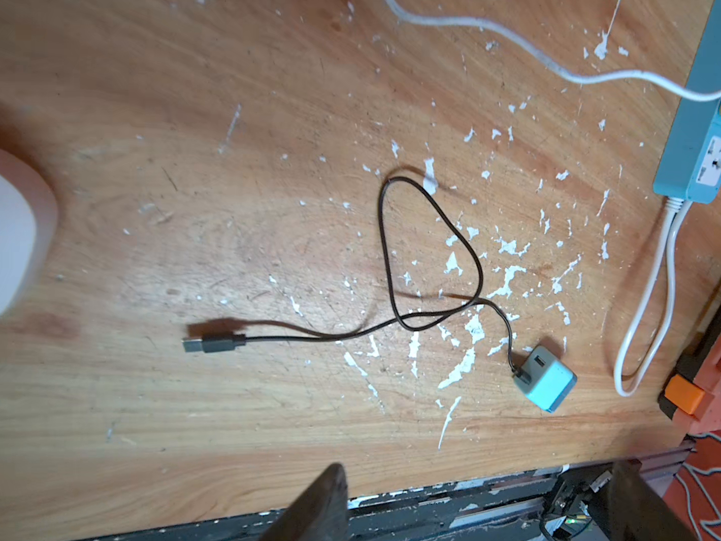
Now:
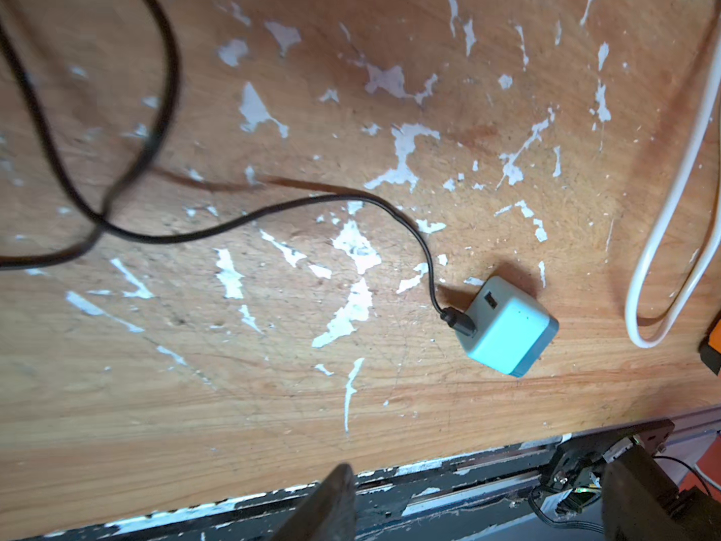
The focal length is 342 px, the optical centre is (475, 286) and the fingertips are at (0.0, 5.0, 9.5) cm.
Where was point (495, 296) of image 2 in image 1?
[541, 358]
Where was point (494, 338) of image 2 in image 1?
[542, 384]
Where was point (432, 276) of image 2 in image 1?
[509, 344]
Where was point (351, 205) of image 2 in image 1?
[478, 307]
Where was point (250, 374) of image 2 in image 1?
[403, 404]
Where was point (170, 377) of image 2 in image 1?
[367, 404]
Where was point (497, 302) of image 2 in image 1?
[544, 362]
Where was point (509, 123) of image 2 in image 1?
[558, 262]
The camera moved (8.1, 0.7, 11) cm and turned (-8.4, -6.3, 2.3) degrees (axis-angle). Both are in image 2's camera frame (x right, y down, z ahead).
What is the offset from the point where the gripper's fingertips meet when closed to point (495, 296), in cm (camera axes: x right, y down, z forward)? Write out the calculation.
Same point in image 1: (541, 358)
Lens distortion: small
Corrected for the turn = (541, 358) rotated by (8.4, 6.3, -2.3) degrees = (581, 305)
Disparity in x = 581 - 495 = 86 px
Pixels from centre = 581 - 475 = 106 px
Depth = (focal length * move right - pixels from centre * move ahead) / disparity = (342 * 8.1 - 106 * 11) / 86 = (2770.2 - 1166) / 86 = 1604.2 / 86 = 18.7 cm
Right of the camera = (x - centre x) * depth / focal length = (495 - 475) * 18.7 / 342 = 1.1 cm
Down from the camera = (y - centre y) * depth / focal length = (296 - 286) * 18.7 / 342 = 0.5 cm
Offset = (right, down, depth) - fingertips = (1.1, 0.5, 18.7) - (0.0, 5.0, 9.5) = (1.1, -4.5, 9.2) cm
Between the fingers? no
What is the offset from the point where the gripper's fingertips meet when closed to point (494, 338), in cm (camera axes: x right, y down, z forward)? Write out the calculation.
Same point in image 1: (542, 384)
Lens distortion: small
Corrected for the turn = (542, 384) rotated by (8.4, 6.3, -2.3) degrees = (582, 330)
Disparity in x = 582 - 494 = 88 px
Pixels from centre = 582 - 475 = 107 px
Depth = (focal length * move right - pixels from centre * move ahead) / disparity = (342 * 8.1 - 107 * 11) / 88 = (2770.2 - 1177) / 88 = 1593.2 / 88 = 18.1 cm
Right of the camera: about 1.0 cm
Down from the camera: about 2.5 cm
Offset = (right, down, depth) - fingertips = (1.0, 2.5, 18.1) - (0.0, 5.0, 9.5) = (1.0, -2.5, 8.6) cm
Between the fingers? no
